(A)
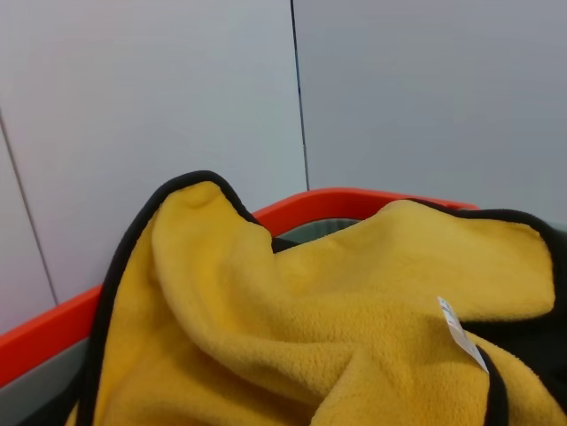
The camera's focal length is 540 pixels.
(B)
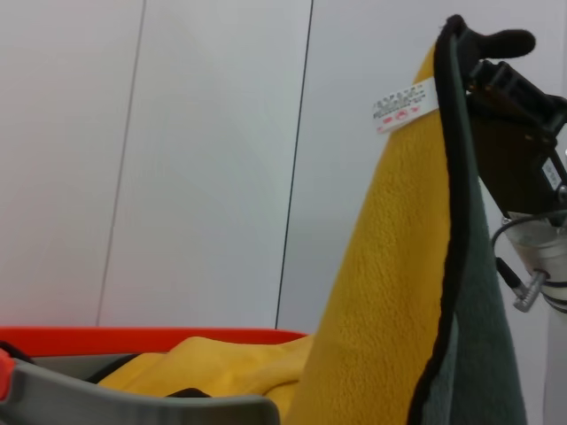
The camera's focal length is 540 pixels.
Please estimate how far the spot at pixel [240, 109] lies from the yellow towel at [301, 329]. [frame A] 31.8 cm
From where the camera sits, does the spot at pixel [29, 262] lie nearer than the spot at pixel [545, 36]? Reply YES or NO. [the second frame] YES
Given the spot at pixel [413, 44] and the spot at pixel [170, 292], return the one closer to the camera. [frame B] The spot at pixel [170, 292]
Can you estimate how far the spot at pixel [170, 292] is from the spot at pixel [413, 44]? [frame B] 57.1 cm
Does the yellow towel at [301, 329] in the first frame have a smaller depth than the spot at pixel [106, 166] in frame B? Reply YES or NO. YES
